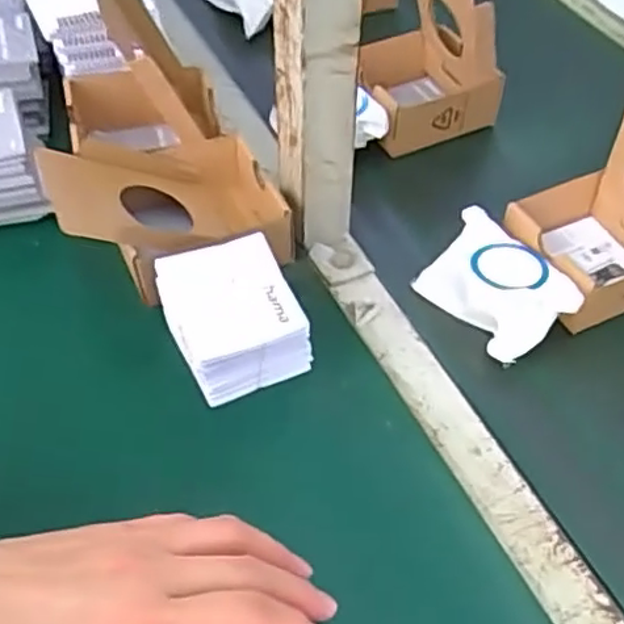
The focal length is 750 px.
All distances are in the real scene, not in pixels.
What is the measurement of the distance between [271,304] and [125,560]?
0.210m

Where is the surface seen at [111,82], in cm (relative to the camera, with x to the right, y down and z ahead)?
(-15.6, -17.9, 61.7)

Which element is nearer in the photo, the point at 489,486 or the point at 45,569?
the point at 45,569

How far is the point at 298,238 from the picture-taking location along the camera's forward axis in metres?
0.562

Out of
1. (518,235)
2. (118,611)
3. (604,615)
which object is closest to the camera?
(118,611)

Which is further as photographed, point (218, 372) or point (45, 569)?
point (218, 372)

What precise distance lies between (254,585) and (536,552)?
7.52 inches

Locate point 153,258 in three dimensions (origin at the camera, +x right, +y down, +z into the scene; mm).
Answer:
(-97, -33, 477)

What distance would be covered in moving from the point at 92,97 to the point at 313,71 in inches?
9.49

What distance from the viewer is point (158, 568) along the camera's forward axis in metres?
0.295

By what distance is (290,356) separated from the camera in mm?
480

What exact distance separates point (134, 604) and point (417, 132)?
19.12 inches

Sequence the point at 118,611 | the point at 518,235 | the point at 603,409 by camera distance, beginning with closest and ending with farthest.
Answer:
the point at 118,611
the point at 603,409
the point at 518,235

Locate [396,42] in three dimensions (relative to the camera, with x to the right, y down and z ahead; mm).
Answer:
(78, -245, 698)

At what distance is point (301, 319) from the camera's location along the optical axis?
0.459 metres

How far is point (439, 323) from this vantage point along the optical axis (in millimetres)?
540

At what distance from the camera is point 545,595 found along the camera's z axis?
0.396m

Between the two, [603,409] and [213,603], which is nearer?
[213,603]

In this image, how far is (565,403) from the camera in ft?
1.617

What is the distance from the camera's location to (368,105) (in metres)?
0.630

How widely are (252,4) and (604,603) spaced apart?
63.0 cm

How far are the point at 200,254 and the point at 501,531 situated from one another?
0.815 feet

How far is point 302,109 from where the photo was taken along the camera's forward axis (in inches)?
18.98
